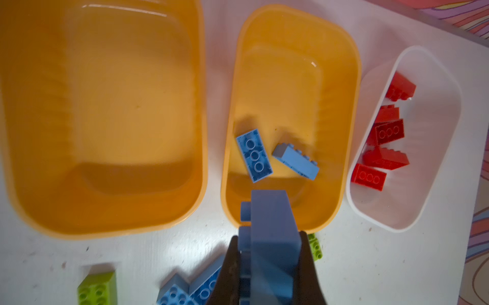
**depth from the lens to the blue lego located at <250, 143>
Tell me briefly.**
Approximately 9.3 inches.

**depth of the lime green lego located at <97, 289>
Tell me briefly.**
Approximately 8.1 inches.

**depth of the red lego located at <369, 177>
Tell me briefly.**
Approximately 11.7 inches.

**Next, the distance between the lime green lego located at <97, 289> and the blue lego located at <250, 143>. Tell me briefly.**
The distance is about 9.9 inches.

